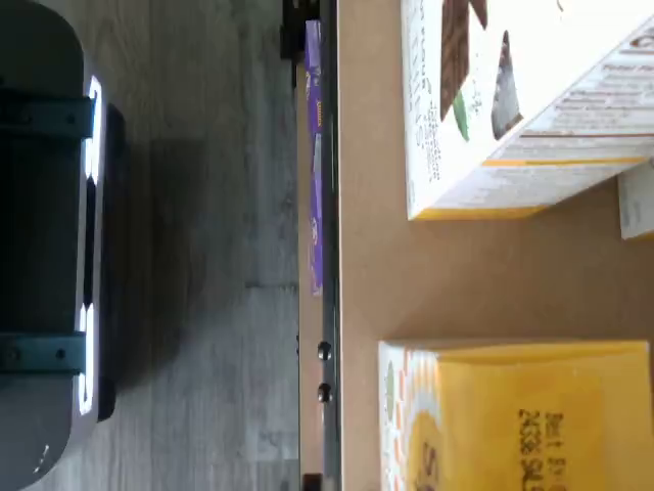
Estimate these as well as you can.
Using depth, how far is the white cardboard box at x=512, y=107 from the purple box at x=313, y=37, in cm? around 64.8 centimeters
